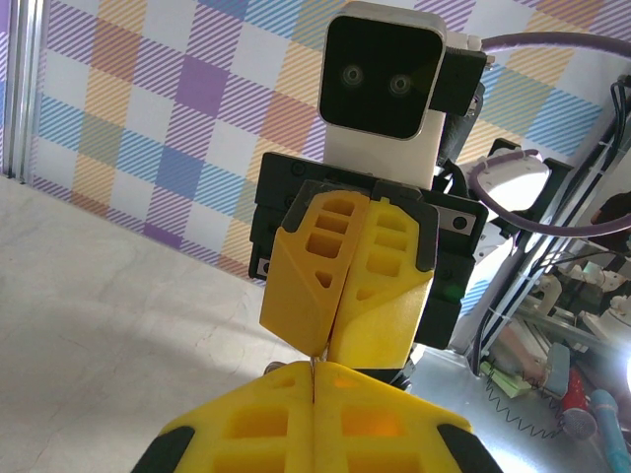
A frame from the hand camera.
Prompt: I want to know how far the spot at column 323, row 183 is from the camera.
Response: 5.9in, roughly.

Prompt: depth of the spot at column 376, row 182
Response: Estimated at 6.4in.

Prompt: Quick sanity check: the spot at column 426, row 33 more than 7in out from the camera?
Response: no

